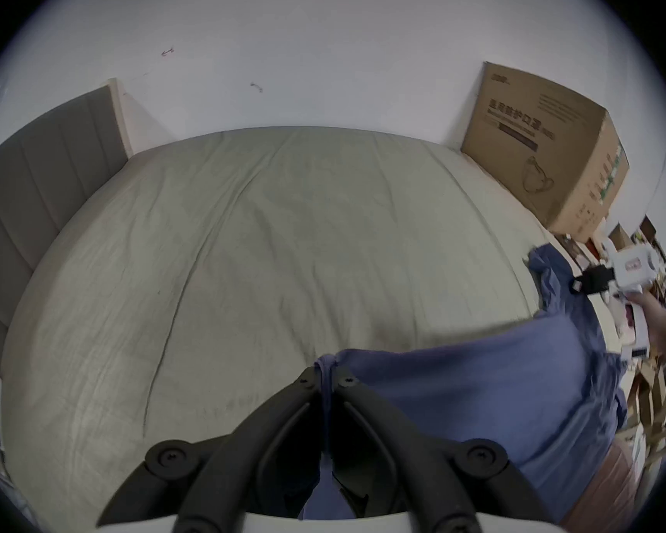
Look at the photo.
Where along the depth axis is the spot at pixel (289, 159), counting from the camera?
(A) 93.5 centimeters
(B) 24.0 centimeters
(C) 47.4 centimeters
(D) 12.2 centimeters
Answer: C
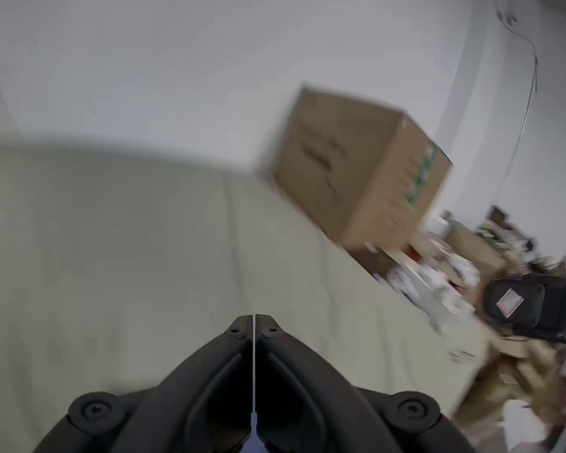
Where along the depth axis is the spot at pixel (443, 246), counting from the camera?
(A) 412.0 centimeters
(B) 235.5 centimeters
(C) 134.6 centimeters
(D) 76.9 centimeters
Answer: C
